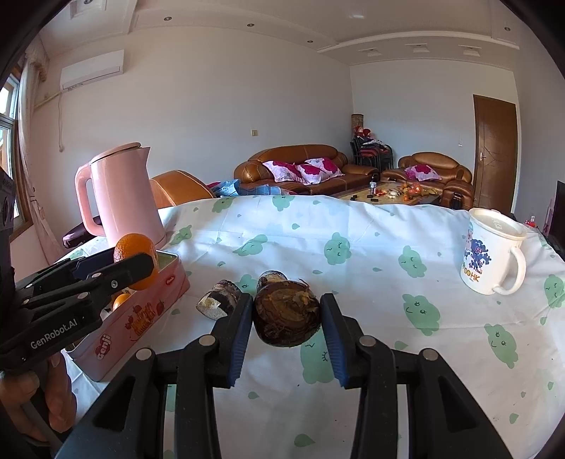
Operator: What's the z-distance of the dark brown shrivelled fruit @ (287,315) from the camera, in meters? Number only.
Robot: 0.11
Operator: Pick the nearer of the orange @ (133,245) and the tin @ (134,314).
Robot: orange
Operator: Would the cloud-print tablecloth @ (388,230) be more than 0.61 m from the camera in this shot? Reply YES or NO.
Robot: NO
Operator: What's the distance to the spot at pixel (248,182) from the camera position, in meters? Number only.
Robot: 2.47
